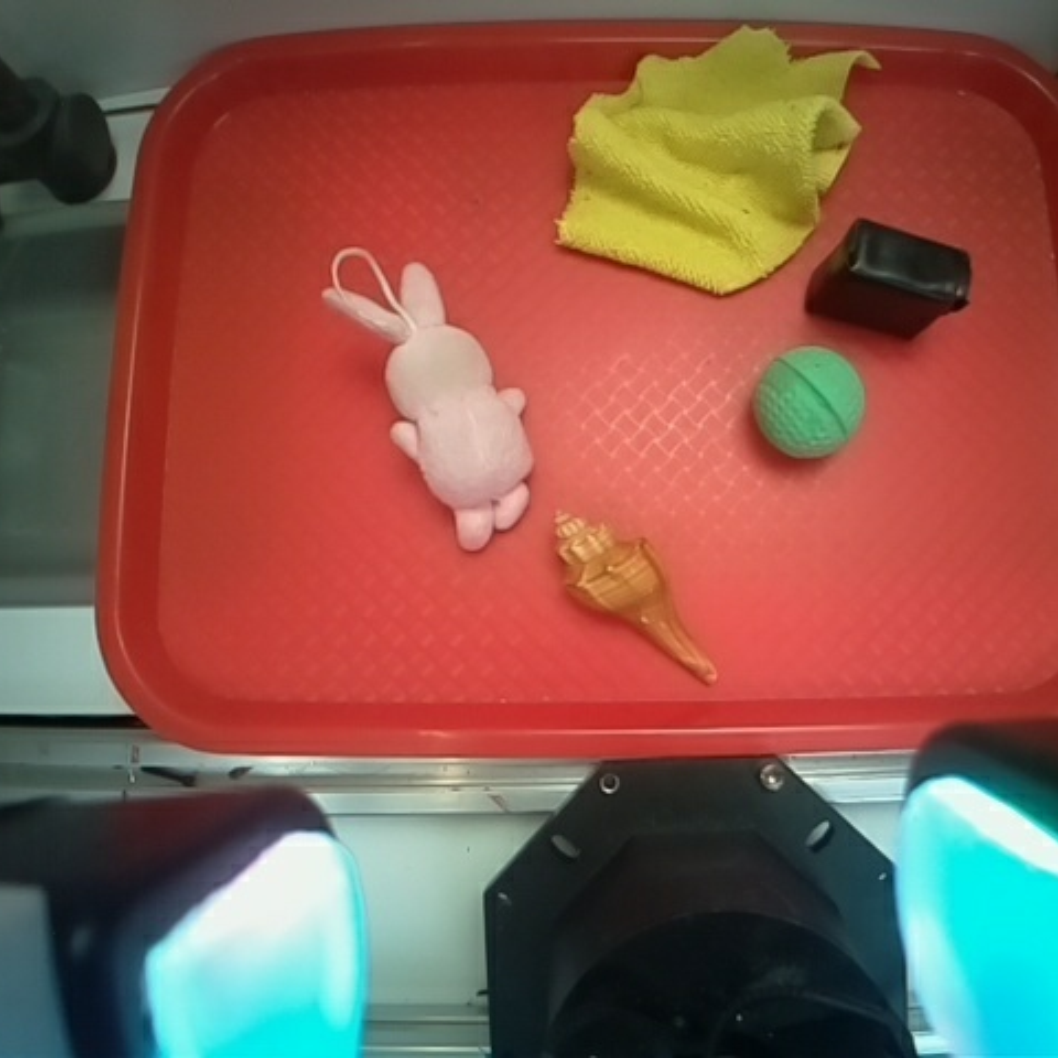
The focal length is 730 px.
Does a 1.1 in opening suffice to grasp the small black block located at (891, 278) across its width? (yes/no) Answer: no
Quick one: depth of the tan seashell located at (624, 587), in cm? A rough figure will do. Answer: The camera is 26 cm from the tan seashell located at (624, 587).
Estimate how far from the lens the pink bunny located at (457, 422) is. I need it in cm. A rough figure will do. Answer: That's 25 cm.
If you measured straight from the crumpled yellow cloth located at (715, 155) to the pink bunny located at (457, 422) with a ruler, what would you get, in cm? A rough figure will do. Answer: Approximately 15 cm.
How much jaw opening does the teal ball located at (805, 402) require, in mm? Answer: It's about 39 mm across.
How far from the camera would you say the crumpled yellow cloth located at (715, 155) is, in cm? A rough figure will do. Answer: Around 29 cm.
